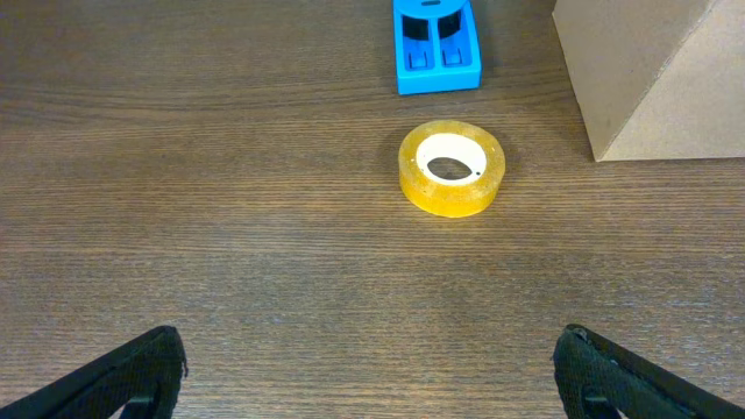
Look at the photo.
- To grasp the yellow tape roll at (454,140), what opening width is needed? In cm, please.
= 5.5
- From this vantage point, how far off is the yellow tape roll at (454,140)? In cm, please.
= 21.2
